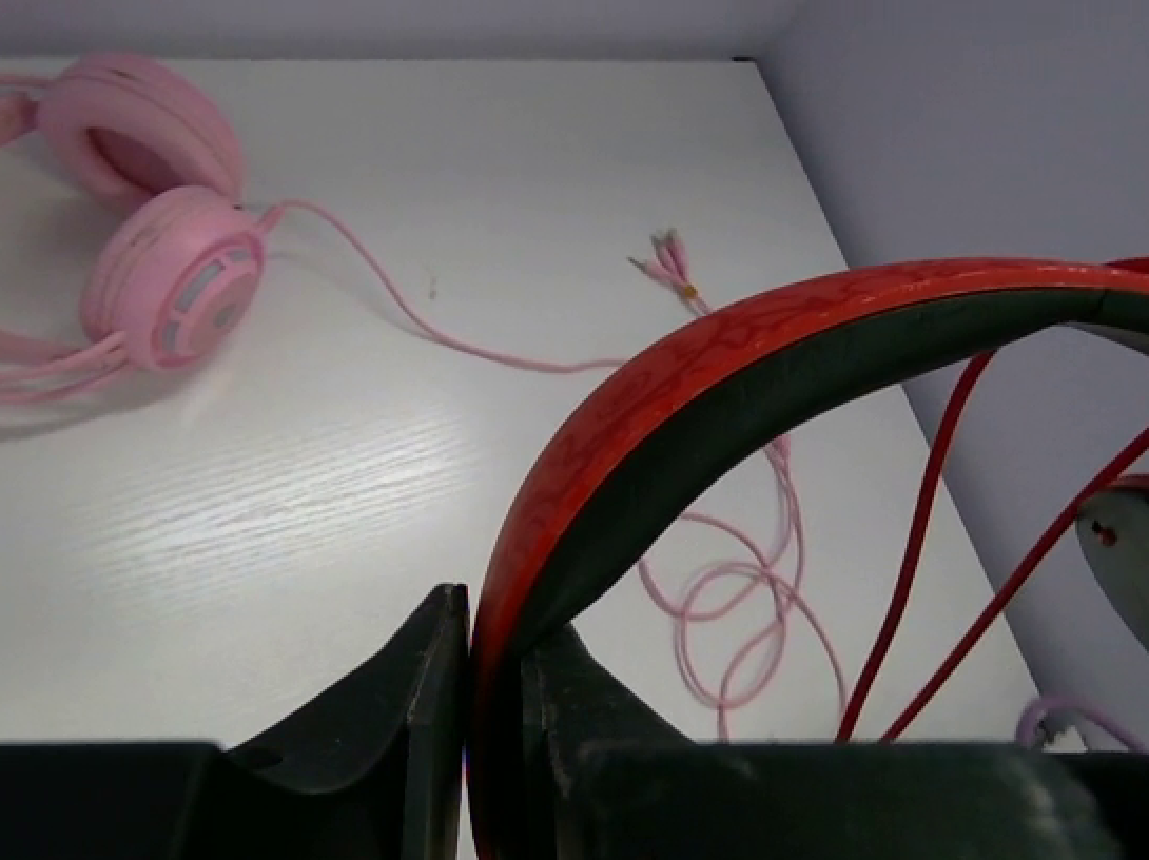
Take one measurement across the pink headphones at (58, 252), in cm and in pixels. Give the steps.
True size ≈ 17.5 cm
Edges: (27, 77), (83, 390)
Size in pixels = sqrt((83 - 27)^2 + (390 - 77)^2) = 318 px
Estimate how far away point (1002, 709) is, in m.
0.740
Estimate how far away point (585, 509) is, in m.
0.112
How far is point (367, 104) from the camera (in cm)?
59.4
